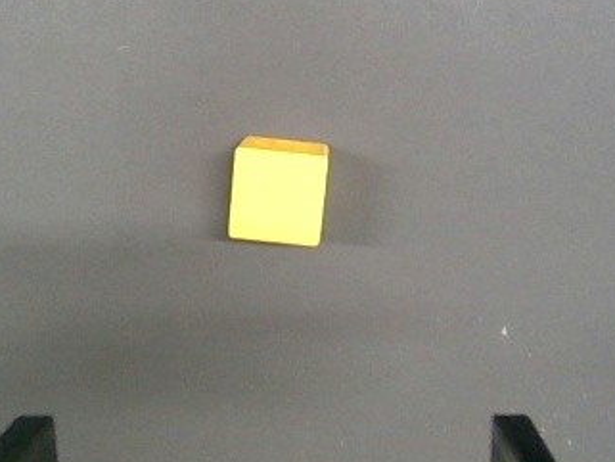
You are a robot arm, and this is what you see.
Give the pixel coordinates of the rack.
No rack visible.
Point to the block.
276,192
